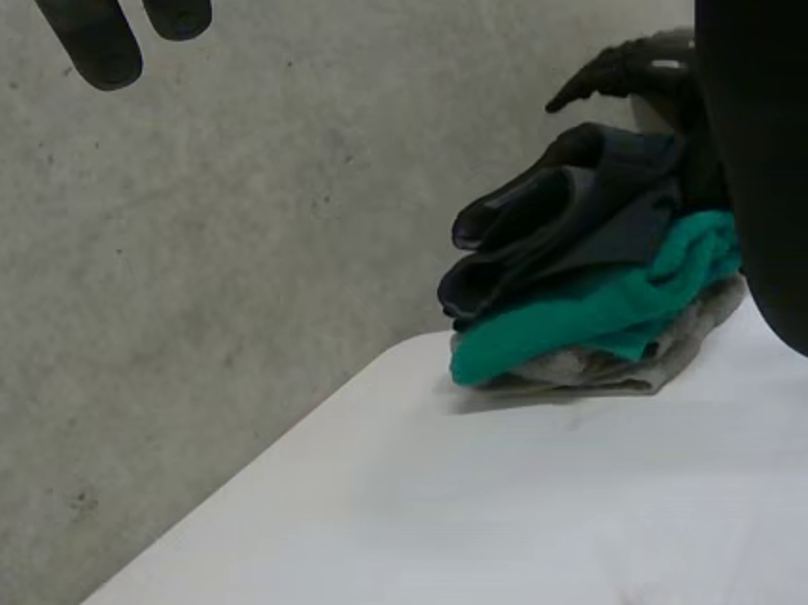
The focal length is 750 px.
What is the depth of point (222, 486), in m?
0.762
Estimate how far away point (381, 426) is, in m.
0.718
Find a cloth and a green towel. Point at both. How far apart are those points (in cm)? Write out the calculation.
Cloth: pixel (597, 203), depth ≈ 55.1 cm
Green towel: pixel (614, 311), depth ≈ 54.3 cm
Gap across the image ≈ 8.0 cm
Depth gap = 55.1 − 54.3 = 0.8 cm
Straight-line distance = √(gap across the image² + depth gap²) = √(8.0² + 0.8²) = 8.0 cm
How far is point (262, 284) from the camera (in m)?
0.854
